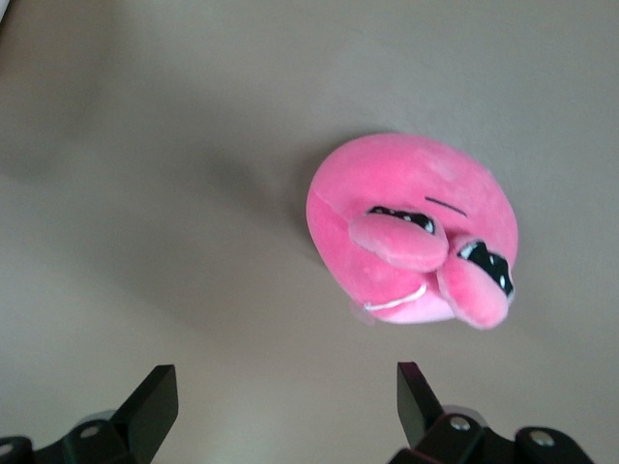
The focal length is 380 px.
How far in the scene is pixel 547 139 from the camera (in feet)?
1.182

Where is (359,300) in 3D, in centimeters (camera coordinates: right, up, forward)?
(3.9, -5.5, 30.8)

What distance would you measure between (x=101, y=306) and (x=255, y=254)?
21.6cm

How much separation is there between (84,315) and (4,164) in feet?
0.658

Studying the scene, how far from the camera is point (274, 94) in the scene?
1.233ft

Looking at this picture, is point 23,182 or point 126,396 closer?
point 23,182

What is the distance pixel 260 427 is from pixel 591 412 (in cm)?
40.2

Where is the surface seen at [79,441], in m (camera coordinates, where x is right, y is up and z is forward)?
(-0.062, -0.056, 0.099)

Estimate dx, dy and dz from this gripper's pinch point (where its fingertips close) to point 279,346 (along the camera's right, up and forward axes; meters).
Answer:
(-0.029, -0.078, 0.292)

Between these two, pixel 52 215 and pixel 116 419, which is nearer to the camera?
pixel 116 419

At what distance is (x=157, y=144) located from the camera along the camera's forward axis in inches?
15.85

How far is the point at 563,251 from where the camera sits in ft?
1.274

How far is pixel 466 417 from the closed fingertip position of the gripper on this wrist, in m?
0.081

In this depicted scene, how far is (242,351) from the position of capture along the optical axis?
46.3cm

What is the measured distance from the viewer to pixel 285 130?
385 mm

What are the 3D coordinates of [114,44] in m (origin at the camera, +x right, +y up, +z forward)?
(-0.201, 0.193, 0.379)

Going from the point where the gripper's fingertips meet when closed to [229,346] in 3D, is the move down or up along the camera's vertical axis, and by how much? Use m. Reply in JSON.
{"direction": "down", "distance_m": 0.080}

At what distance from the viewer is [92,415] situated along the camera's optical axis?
0.515 meters

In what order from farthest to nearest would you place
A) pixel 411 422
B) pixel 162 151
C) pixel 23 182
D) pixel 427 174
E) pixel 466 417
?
pixel 23 182 → pixel 162 151 → pixel 427 174 → pixel 411 422 → pixel 466 417

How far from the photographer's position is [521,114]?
35.7cm

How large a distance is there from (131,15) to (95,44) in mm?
49

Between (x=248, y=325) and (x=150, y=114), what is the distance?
0.261 metres

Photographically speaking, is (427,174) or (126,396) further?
(126,396)

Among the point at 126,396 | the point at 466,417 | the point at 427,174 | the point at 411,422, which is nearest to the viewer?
the point at 466,417

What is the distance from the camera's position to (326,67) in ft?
1.194

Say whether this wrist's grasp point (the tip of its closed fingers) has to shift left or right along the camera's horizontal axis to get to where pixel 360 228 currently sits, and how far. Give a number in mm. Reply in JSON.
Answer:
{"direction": "right", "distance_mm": 41}

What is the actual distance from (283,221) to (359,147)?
139 mm
